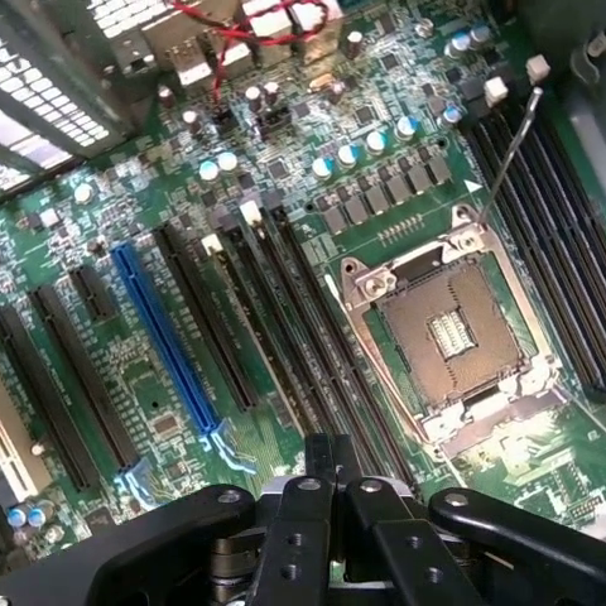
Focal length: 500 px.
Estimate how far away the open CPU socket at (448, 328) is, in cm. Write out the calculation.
True size ≈ 8.5 cm
Endpoints: (410, 251), (496, 425)
Size in pixels = √((496 − 410)² + (425 − 251)²) = 194 px
Distance from the camera = focal length × true size ÷ size in pixels = 500 × 8.5 ÷ 194 = 21.9 cm
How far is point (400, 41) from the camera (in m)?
0.223
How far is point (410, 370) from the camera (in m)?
0.224
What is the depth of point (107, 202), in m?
0.224
